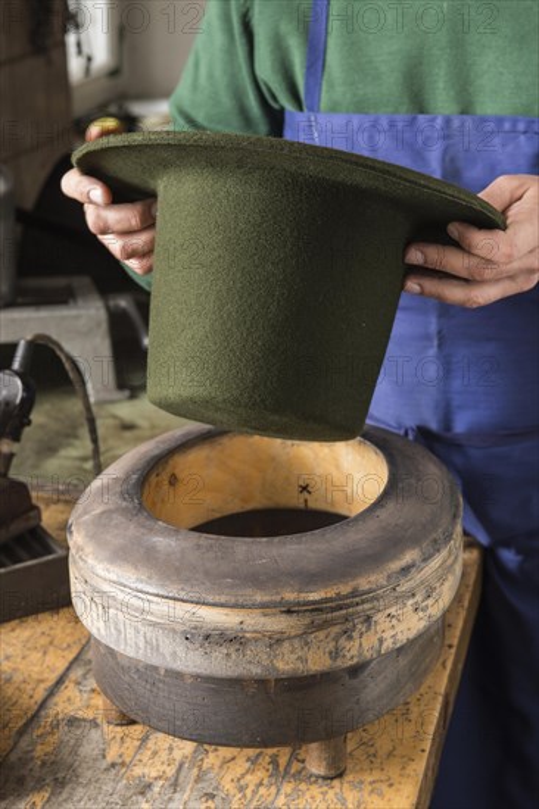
(1) What distance separates the spot at (3, 415) from the camera? Measure in metres. A rough figure will do. Answer in a sentence.
Solution: In this image, the depth of the spot at (3, 415) is roughly 1.5 m.
(2) From the camera's point of view, is the green felt hat more than 0.8 m away?
Solution: Yes
(3) distance from camera to the spot at (296, 396)? Measure in metres. A rough figure will do. Answer in a sentence.
Solution: The spot at (296, 396) sits 1.2 m from the camera.
(4) Looking at this photo, what's the depth of the spot at (149, 471)? Measure in metres. A rough figure will do. Answer in a sentence.
Solution: Along the camera's viewing axis, the spot at (149, 471) is 1.4 m out.
